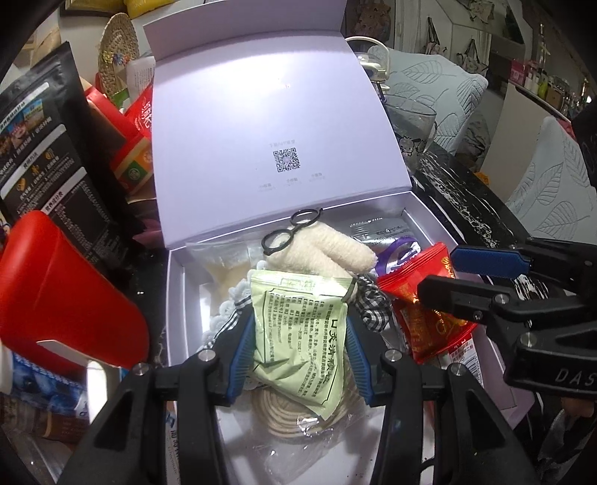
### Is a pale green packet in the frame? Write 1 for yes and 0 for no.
1

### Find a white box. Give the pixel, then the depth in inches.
409,209, 7.8 in

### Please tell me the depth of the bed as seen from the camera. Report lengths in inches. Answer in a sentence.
I can't answer that: there isn't a bed in the photo.

